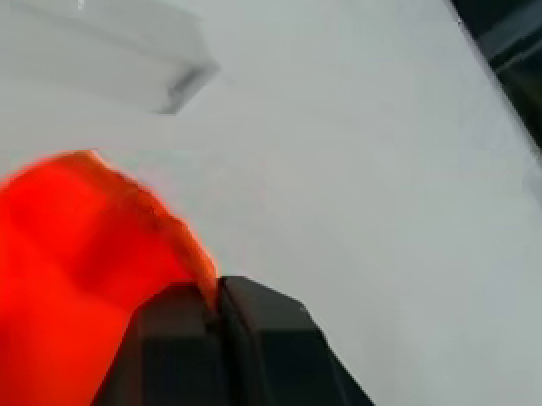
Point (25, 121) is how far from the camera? 19.1cm
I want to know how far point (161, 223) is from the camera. 10.7cm
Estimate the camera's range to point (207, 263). 10.1cm
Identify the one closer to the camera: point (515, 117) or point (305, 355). Point (305, 355)
